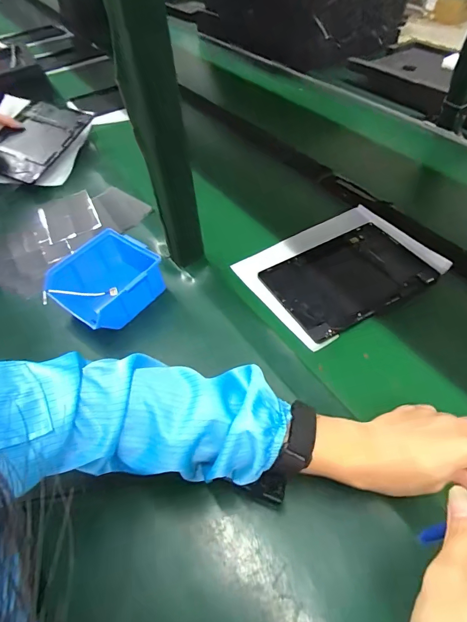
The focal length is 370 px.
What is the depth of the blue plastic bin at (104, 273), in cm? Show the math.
Edge pixels: (69, 313), (146, 245)
Actual span ≈ 15.1 cm
Span in pixels = √((146 - 69)² + (313 - 245)²) = 103 px
Depth = focal length · actual span / span in pixels = 370 · 15.1 / 103 = 54.2 cm
